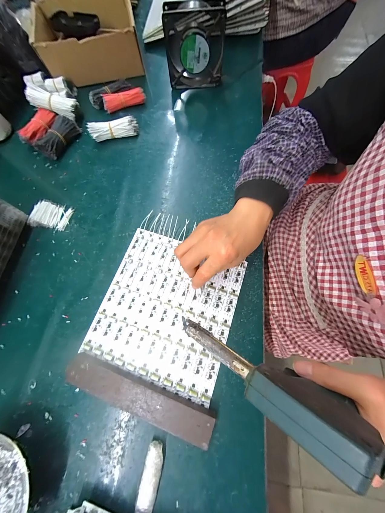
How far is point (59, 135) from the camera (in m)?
0.37
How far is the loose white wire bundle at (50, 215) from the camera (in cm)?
34.4
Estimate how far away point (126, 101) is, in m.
0.41
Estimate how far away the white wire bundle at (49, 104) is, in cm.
39.9
